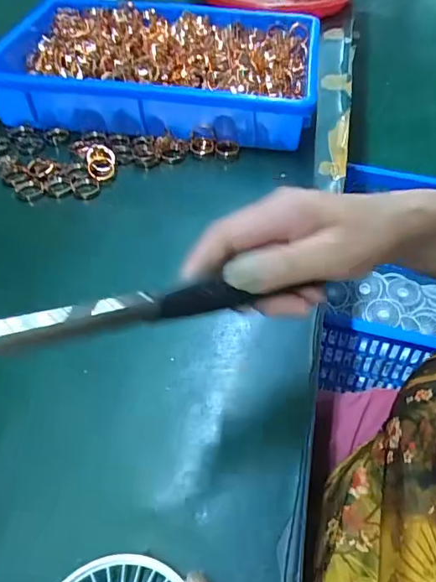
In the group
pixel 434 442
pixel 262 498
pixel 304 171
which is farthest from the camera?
pixel 304 171

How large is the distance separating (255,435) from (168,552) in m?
0.093

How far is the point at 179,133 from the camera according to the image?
1.723 ft

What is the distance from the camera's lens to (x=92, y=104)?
1.689ft

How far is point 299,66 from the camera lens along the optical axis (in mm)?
581

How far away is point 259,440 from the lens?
32.1 centimetres

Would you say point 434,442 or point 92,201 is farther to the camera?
point 92,201

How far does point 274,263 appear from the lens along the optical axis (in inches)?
9.56

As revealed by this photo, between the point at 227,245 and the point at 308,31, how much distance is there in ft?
1.622

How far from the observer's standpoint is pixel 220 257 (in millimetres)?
247

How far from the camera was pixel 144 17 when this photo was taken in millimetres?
602

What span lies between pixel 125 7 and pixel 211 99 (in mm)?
208

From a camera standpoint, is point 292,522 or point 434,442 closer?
point 434,442

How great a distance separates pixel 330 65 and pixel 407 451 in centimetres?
68.2

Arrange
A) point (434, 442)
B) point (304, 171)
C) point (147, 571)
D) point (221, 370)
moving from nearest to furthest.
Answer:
point (434, 442)
point (147, 571)
point (221, 370)
point (304, 171)

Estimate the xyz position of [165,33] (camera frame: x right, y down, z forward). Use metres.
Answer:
(-0.060, -0.304, 0.591)

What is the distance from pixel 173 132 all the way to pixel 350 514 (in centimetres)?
41.3

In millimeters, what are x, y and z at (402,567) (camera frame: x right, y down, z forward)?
(88, 132, 208)

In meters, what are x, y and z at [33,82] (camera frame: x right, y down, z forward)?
(-0.184, -0.208, 0.508)

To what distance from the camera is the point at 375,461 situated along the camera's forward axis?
30.3cm

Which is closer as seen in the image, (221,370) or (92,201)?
(221,370)

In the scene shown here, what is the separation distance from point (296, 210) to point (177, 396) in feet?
0.547

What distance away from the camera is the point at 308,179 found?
0.574 metres
